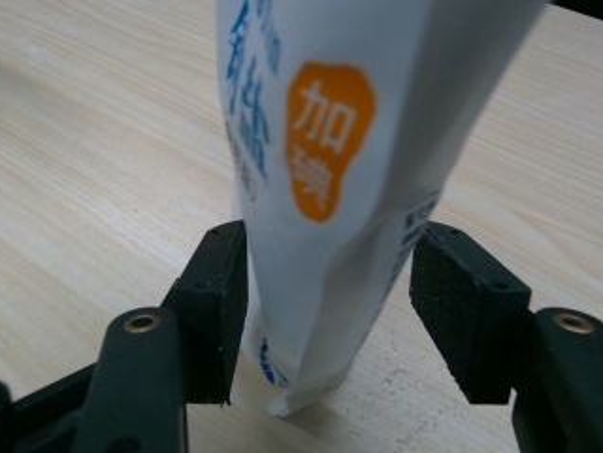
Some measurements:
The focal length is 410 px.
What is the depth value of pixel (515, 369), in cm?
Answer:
7.3 centimeters
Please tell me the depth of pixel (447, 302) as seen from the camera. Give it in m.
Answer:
0.084 meters
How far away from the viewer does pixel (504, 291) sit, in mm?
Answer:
71 millimeters
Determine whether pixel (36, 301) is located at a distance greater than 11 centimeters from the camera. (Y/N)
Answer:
Y
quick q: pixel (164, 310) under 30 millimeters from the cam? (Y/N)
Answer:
N
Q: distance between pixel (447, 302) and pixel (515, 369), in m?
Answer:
0.017 meters
